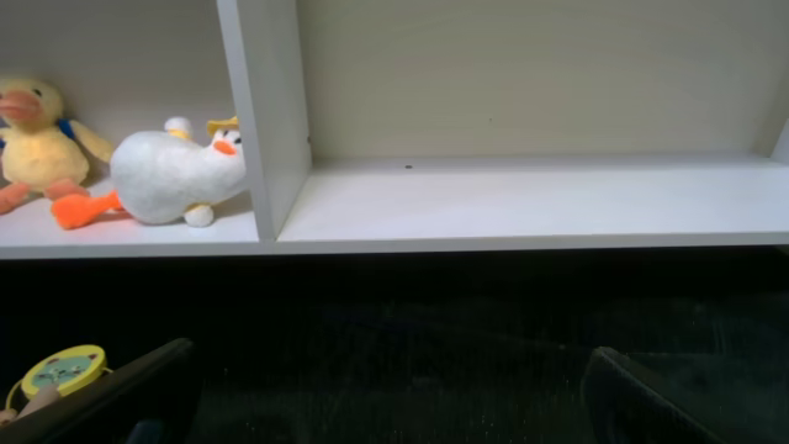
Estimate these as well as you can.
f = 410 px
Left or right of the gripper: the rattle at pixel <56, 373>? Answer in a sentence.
In the photo, the rattle at pixel <56, 373> is found to the left of the gripper.
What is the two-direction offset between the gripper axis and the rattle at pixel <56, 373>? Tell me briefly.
It's 25.2 cm left and 16.3 cm down.
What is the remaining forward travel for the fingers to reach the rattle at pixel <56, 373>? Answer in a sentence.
In the gripper's forward direction, the gap from the tips to the rattle at pixel <56, 373> measures 13.2 cm.
